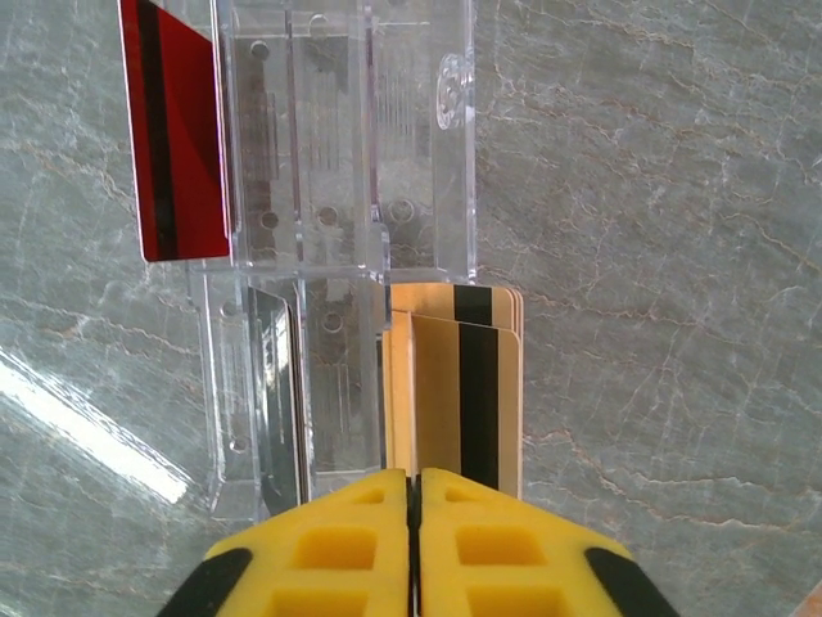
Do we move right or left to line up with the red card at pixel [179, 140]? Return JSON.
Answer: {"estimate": "left"}
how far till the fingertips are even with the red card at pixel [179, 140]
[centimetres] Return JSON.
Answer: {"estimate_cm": 11.4}
